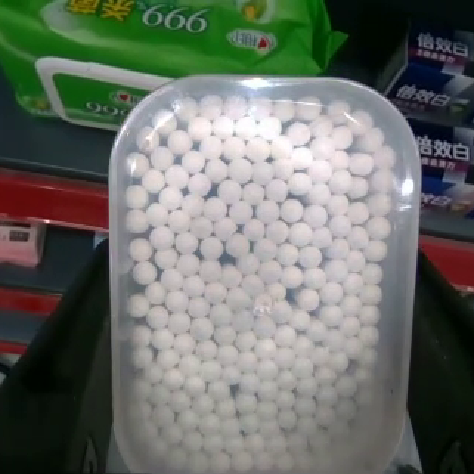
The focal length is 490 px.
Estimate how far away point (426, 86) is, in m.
0.351
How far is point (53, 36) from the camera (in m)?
0.262
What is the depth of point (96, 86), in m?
0.287
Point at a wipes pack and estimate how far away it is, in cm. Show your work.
Position in the image: (89, 52)
Opposite edges: (2, 64), (327, 64)
Size in pixels = 327 - 2 = 325 px
Real size ~ 19.0 cm
Depth = focal length * real size / size in pixels = 490 * 19.0 / 325 = 28.6 cm
